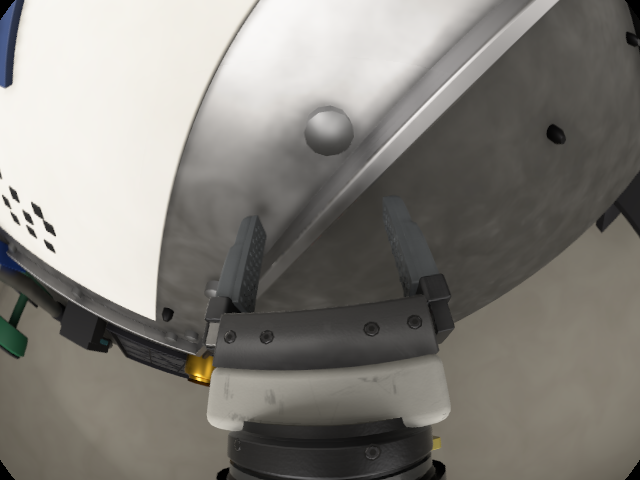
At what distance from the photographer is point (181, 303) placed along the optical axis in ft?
0.778

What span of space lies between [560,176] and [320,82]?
10.17 inches

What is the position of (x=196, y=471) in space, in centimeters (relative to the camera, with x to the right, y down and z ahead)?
(-97.8, 183.3, 100.4)

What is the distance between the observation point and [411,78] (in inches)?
3.37

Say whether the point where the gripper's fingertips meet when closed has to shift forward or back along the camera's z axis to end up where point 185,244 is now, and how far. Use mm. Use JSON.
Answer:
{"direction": "forward", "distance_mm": 34}

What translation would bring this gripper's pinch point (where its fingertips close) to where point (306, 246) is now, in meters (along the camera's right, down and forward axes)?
(-0.008, 0.017, 0.006)

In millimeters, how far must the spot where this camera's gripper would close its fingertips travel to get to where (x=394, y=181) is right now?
71

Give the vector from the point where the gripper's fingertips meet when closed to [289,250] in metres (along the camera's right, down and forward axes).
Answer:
(-0.019, 0.019, 0.008)

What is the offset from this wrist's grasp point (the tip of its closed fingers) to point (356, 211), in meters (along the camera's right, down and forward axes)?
(0.028, -0.010, 0.054)

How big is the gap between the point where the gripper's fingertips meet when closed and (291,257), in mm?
33

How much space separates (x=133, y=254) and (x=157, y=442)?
81.22 inches

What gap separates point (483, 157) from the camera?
0.471 ft

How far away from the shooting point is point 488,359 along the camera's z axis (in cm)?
121.4

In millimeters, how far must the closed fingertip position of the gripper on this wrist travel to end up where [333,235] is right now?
75

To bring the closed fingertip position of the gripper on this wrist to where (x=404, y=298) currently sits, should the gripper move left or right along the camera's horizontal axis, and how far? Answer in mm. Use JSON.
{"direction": "right", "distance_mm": 25}

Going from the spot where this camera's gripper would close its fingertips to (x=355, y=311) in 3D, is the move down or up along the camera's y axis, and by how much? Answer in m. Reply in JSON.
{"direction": "down", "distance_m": 0.035}

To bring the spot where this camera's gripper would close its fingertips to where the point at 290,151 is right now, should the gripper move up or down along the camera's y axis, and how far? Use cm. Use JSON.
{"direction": "up", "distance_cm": 3.3}

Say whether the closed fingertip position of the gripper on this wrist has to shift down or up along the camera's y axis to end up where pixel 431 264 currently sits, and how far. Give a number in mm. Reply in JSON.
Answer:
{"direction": "down", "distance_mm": 23}

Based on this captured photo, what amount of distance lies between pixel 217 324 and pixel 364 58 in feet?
0.417

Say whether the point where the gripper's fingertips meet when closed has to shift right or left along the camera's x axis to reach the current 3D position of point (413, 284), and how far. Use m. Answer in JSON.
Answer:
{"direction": "right", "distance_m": 0.035}
